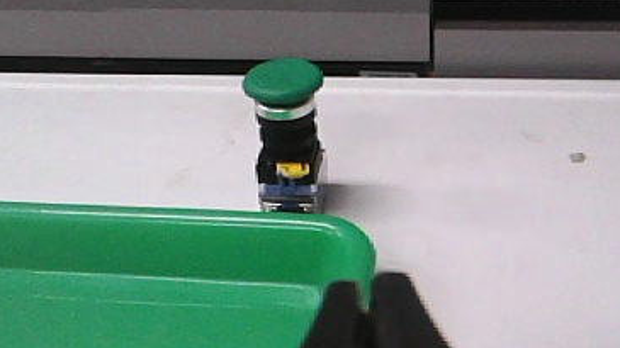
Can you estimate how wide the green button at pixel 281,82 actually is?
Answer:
Best guess: 3.6 centimeters.
